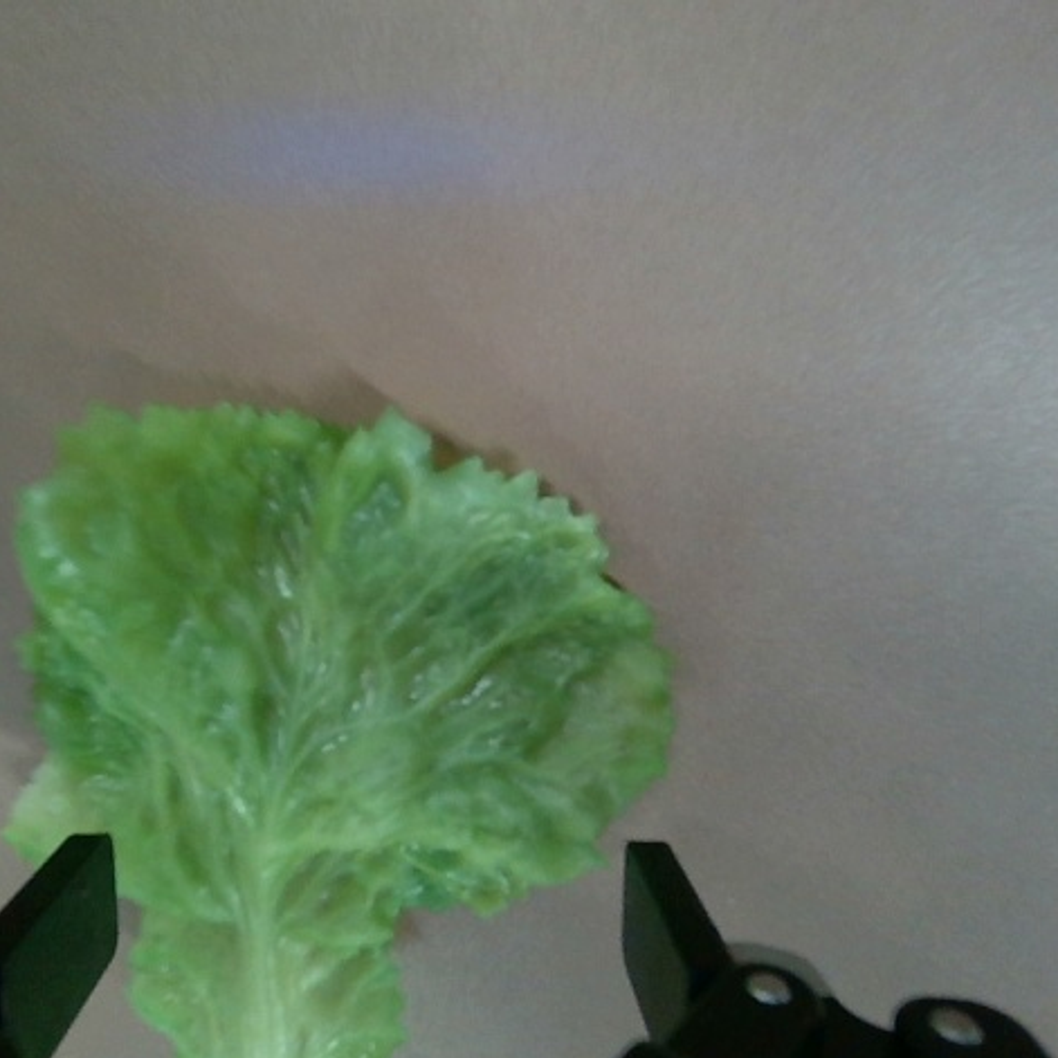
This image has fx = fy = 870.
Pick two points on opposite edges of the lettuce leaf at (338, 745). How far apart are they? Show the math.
Physical size ≈ 11.9 cm
Edges: (46, 737), (664, 755)
Size in pixels = √((664 - 46)² + (755 - 737)²) = 618 px
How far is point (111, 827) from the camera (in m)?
0.17
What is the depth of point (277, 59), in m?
0.12
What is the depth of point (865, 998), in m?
0.18
